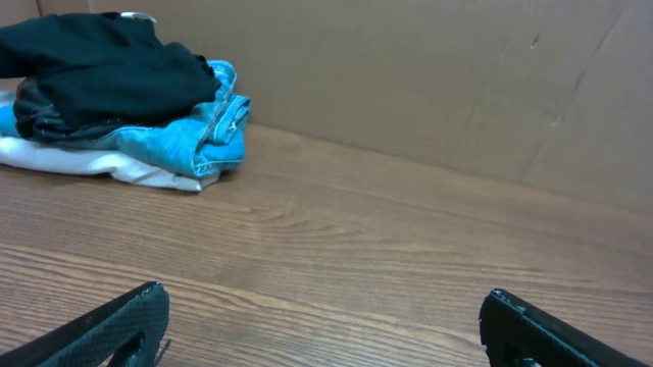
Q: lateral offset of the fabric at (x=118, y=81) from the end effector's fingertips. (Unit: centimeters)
Estimate: 22.2 centimetres left.

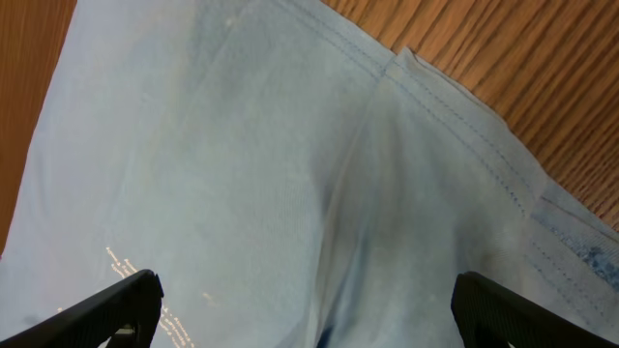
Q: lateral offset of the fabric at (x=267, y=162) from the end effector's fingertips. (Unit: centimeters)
Estimate: 2.5 centimetres left.

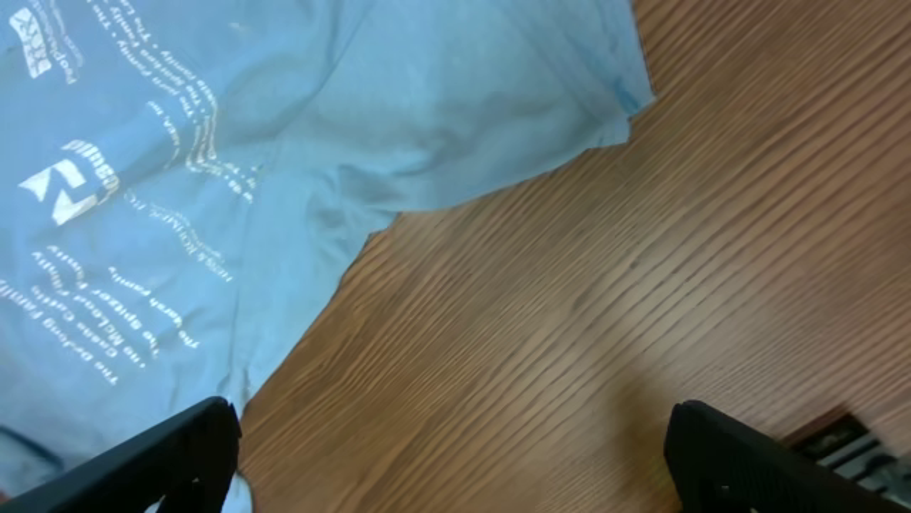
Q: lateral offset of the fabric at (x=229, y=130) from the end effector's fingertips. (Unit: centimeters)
Estimate: 14.1 centimetres left.

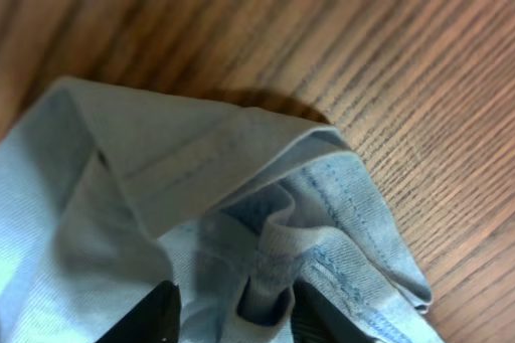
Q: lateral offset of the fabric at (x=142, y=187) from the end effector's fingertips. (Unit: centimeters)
Estimate: 2.1 centimetres left.

